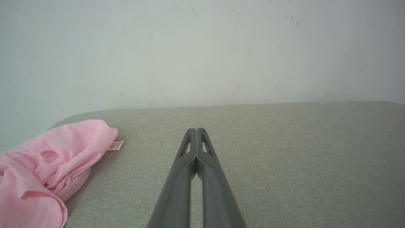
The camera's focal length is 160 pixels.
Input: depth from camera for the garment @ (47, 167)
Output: Approximately 21.5 cm
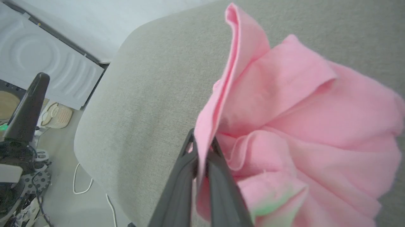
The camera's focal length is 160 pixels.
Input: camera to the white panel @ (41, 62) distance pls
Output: Approximately 110.5 cm
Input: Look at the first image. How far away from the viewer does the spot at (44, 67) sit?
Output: Approximately 49.6 cm
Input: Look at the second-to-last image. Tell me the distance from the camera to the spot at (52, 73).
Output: Approximately 51.1 cm
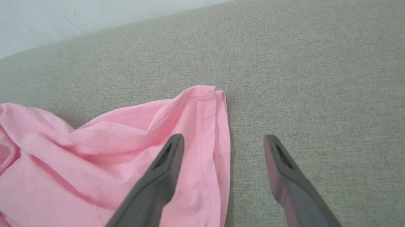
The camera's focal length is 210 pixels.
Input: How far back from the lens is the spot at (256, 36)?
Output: Approximately 27.5 cm
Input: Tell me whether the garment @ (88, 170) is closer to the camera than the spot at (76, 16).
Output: Yes
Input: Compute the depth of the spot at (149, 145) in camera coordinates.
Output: Approximately 20.1 cm
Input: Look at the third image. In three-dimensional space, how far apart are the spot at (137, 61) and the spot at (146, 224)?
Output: Approximately 28.3 cm
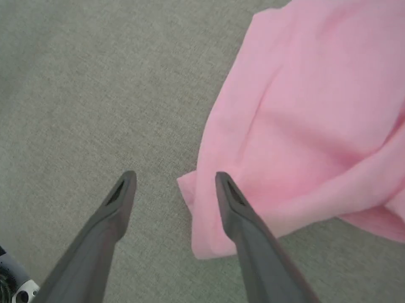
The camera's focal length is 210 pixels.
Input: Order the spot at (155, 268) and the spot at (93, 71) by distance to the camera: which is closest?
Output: The spot at (155, 268)
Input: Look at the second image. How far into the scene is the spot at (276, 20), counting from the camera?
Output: Approximately 22.2 cm
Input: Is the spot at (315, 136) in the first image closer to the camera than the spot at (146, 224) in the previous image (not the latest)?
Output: No
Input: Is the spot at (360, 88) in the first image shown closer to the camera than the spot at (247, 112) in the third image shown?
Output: No
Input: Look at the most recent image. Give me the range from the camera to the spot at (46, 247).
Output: Approximately 14.3 cm
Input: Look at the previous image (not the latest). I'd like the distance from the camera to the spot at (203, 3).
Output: Approximately 49.9 cm
